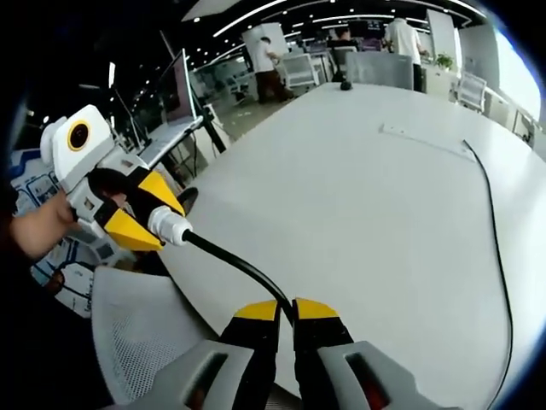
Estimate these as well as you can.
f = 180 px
<question>I want the one farther from the camera, the spot at pixel x=238, y=128 or the spot at pixel x=180, y=343.
a) the spot at pixel x=238, y=128 b) the spot at pixel x=180, y=343</question>
<answer>a</answer>
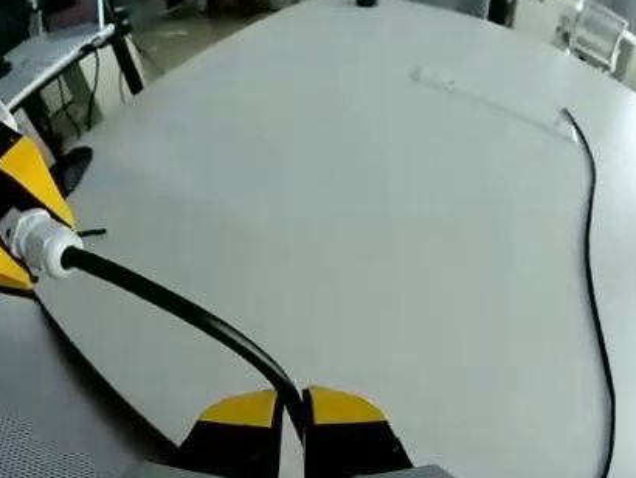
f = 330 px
<question>I want the one farther from the camera, the spot at pixel x=207, y=283 or the spot at pixel x=444, y=134.
a) the spot at pixel x=207, y=283 b) the spot at pixel x=444, y=134</question>
<answer>b</answer>
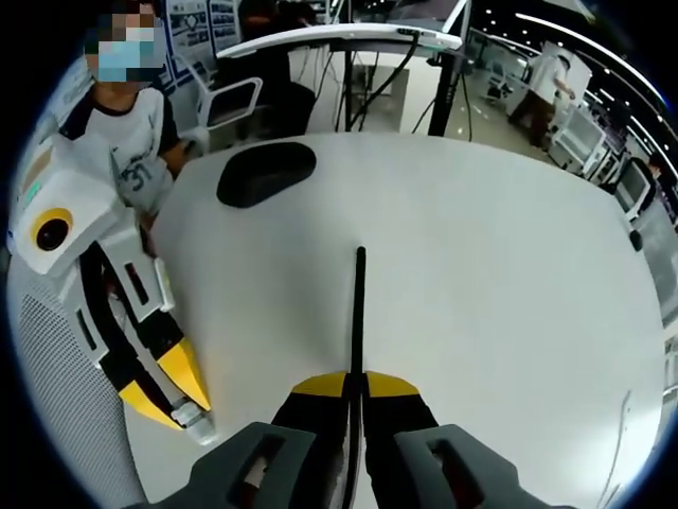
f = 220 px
<question>I want the one farther from the camera, the spot at pixel x=400, y=317 or the spot at pixel x=267, y=176.
a) the spot at pixel x=400, y=317 b) the spot at pixel x=267, y=176</question>
<answer>b</answer>
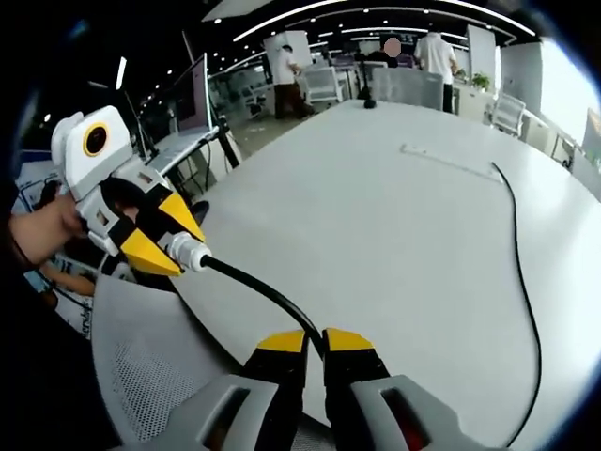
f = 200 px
<question>I want the one farther from the camera, the spot at pixel x=246, y=223 or the spot at pixel x=307, y=369.
a) the spot at pixel x=307, y=369 b) the spot at pixel x=246, y=223</question>
<answer>b</answer>
